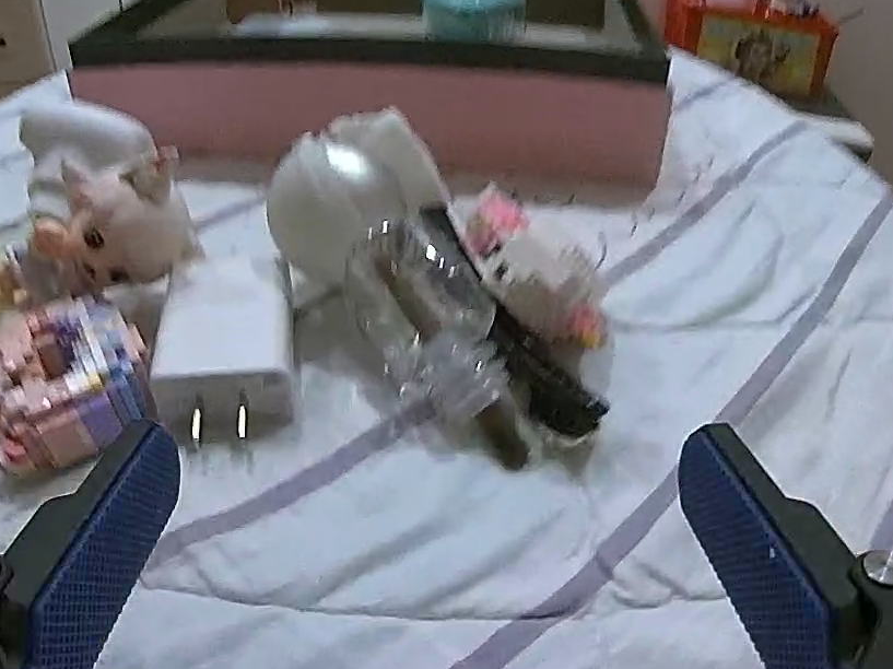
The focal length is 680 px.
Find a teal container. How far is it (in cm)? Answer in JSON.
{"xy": [472, 10], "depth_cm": 37.7}
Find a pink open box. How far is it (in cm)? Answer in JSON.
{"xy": [367, 96], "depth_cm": 27.9}
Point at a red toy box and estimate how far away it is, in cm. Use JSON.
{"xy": [748, 36], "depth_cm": 112.7}
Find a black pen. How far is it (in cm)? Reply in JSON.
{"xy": [526, 329], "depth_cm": 18.3}
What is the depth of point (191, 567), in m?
0.140
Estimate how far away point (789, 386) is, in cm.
18.3
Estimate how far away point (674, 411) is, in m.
0.178
